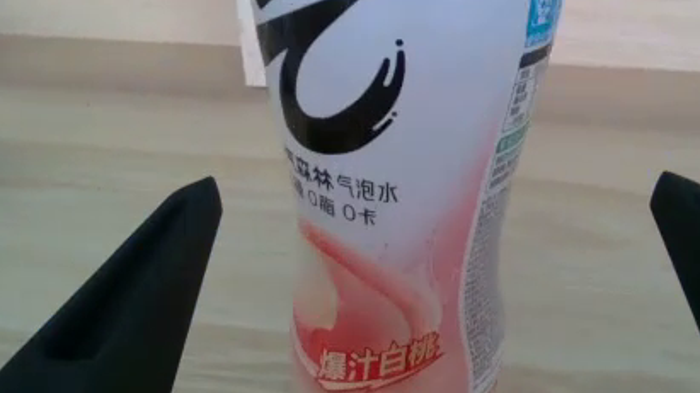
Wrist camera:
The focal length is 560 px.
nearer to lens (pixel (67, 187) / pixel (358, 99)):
Pixel (358, 99).
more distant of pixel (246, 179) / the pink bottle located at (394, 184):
Pixel (246, 179).
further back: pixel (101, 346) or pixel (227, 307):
Pixel (227, 307).
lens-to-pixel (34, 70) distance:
53 centimeters.
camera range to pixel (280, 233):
30 centimeters.
